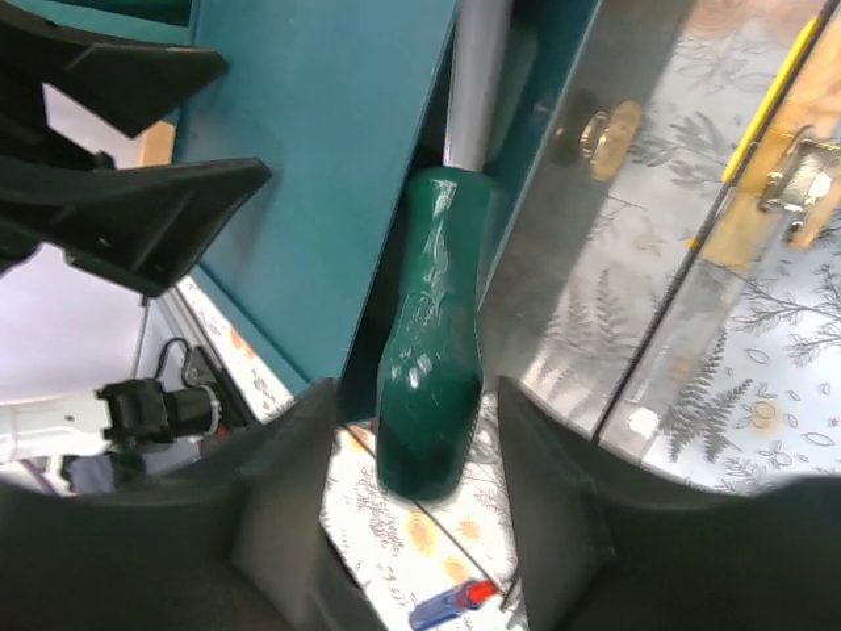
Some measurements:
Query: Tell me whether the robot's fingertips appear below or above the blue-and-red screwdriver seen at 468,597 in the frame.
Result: above
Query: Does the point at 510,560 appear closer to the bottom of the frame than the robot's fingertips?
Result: yes
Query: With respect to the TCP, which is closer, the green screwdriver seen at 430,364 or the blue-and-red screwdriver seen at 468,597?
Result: the green screwdriver
